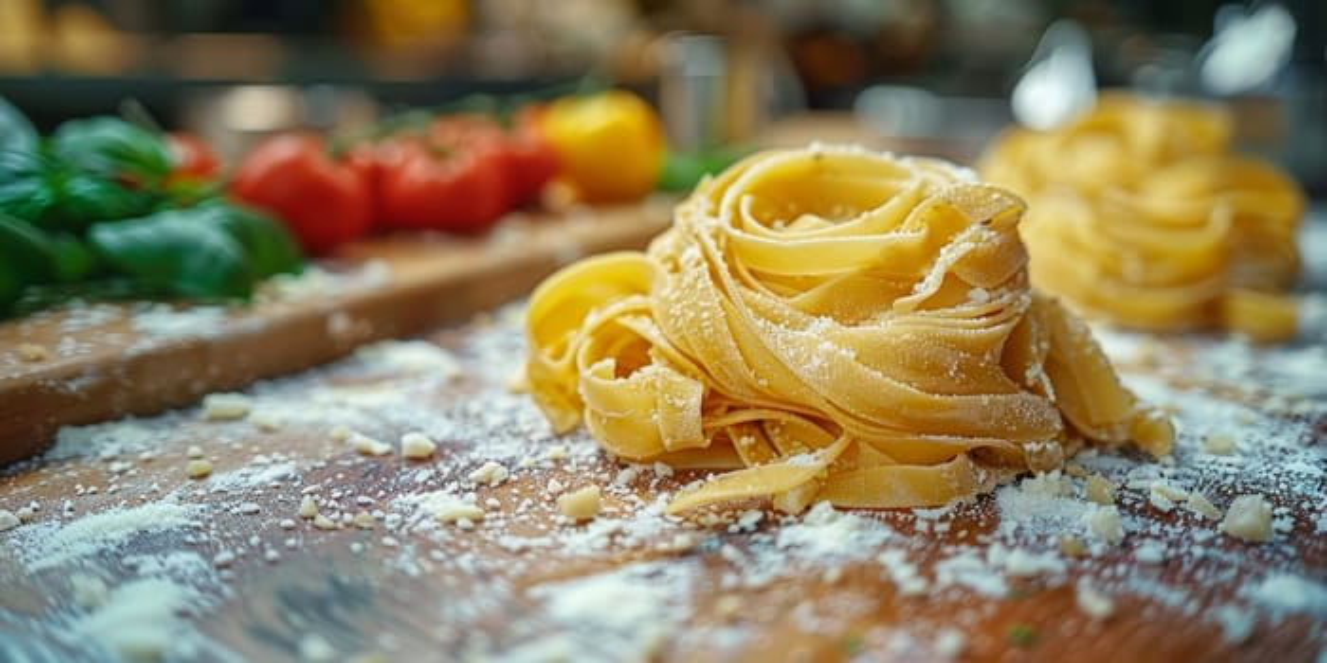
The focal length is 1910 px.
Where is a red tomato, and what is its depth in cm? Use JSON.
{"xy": [306, 190], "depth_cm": 53.1}
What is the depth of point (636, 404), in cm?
40.8
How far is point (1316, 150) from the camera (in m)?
0.784
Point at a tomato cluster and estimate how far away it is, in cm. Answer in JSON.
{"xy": [399, 180], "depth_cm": 57.8}
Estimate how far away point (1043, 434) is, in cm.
40.5
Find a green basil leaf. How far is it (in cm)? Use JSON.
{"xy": [177, 254], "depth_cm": 47.4}
